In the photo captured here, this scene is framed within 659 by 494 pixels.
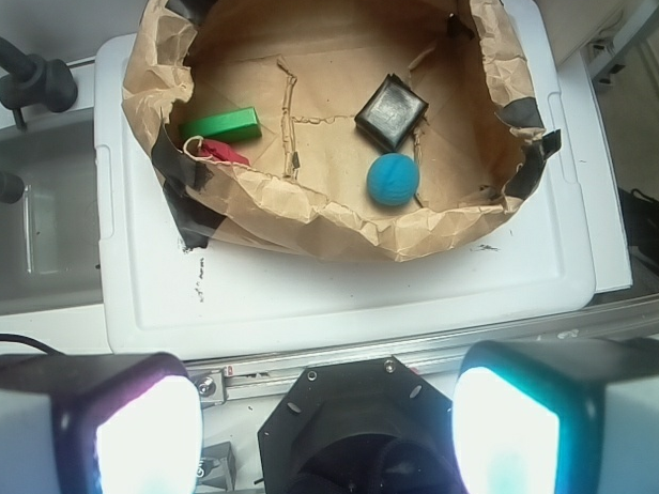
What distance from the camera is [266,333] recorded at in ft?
0.907

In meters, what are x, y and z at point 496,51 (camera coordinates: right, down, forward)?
(0.095, -0.111, 0.196)

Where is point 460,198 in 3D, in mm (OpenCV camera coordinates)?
(104, -39, 282)

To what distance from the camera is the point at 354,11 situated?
0.948 ft

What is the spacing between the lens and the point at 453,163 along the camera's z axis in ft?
0.938

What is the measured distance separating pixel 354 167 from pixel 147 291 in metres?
0.196

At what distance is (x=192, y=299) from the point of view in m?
0.278

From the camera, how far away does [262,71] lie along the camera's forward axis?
0.296 meters

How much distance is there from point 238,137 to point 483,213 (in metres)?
0.192

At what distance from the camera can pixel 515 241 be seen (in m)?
0.290

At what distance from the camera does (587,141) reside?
29.9 cm

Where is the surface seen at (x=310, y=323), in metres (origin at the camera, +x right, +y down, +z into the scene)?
(-0.015, 0.060, 0.278)

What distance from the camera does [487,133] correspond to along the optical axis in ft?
0.875

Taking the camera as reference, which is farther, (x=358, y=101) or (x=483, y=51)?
(x=358, y=101)

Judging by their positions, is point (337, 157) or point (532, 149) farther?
point (337, 157)

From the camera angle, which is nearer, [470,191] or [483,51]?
[483,51]

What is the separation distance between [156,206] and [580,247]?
1.161 feet

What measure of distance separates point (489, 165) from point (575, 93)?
0.401 ft

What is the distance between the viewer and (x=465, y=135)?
0.934 feet

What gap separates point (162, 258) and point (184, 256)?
1.9 cm

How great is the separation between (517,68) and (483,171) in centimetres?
9.7
